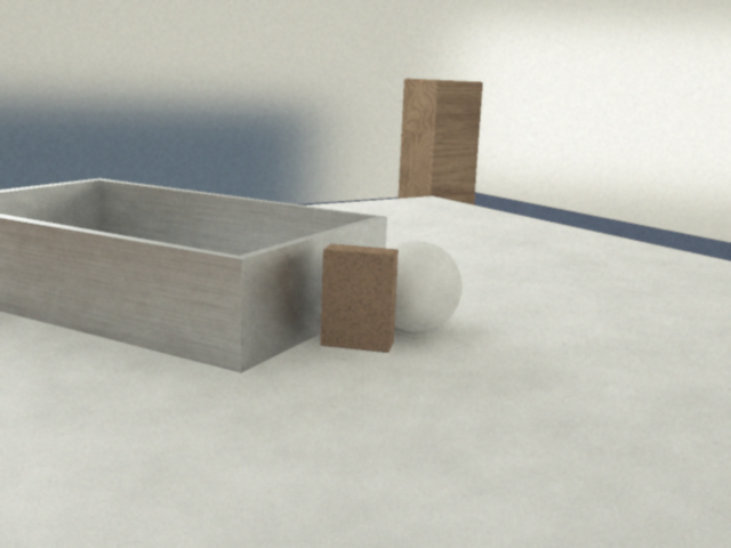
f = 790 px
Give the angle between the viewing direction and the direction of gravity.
~76°.
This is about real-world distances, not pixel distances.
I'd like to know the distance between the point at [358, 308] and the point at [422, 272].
~0.053 meters.
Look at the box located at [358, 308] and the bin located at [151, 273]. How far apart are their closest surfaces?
~0.008 meters.
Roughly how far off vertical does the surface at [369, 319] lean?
~0°.
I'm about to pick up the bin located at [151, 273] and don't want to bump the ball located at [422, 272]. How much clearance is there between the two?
~0.019 meters.
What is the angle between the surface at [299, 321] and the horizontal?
~90°.
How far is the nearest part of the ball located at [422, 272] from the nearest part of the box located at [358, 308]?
~0.005 meters.
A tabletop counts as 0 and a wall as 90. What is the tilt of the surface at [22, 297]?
~90°.
